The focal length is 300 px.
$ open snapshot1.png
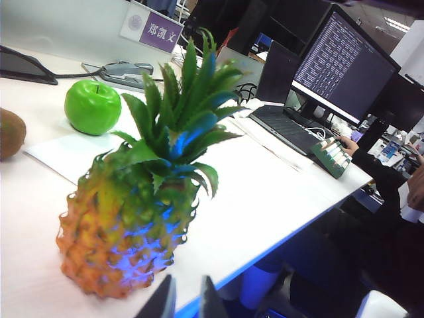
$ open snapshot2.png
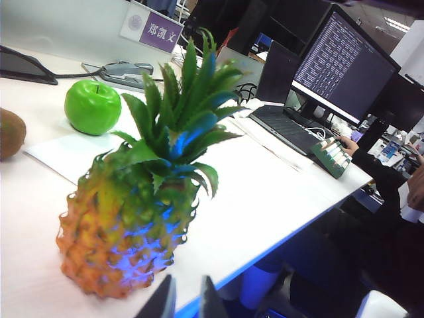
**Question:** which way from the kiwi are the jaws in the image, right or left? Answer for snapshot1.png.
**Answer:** Right.

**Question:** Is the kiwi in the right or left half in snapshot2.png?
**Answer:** Left.

